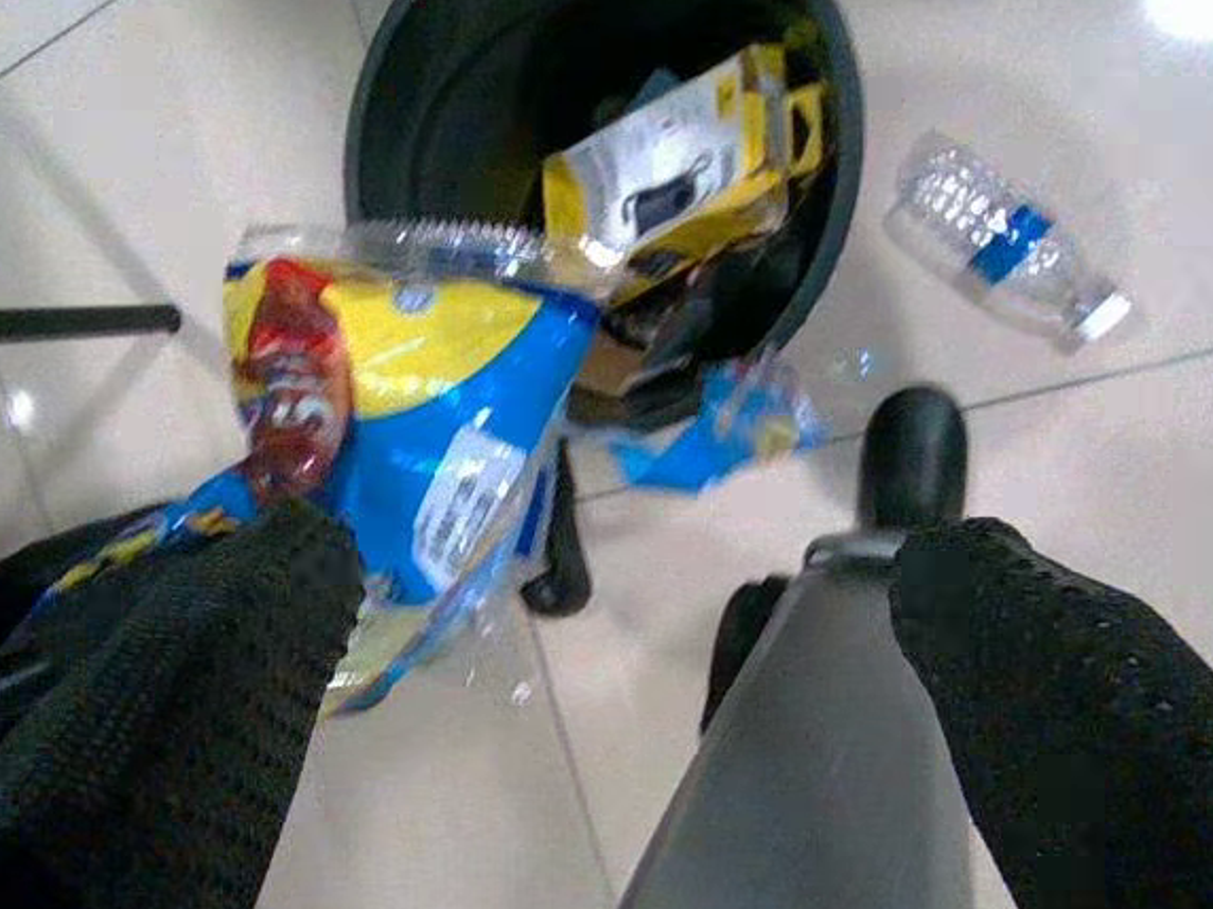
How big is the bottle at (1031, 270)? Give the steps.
Actual span ≈ 16.4 cm
Edge pixels: (902, 173), (1110, 329)
Apparent span = sqrt((1110 - 902)^2 + (329 - 173)^2) = 260 px
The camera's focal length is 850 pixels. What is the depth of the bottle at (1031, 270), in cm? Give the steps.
Distance from the camera = focal length * actual span / apparent span = 850 * 16.4 / 260 = 53.6 cm
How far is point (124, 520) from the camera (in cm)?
16.1
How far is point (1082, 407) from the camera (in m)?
0.545
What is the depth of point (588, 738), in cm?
72.2
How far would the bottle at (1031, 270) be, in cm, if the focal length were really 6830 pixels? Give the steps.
Distance from the camera = focal length * actual span / apparent span = 6830 * 16.4 / 260 = 430.8 cm
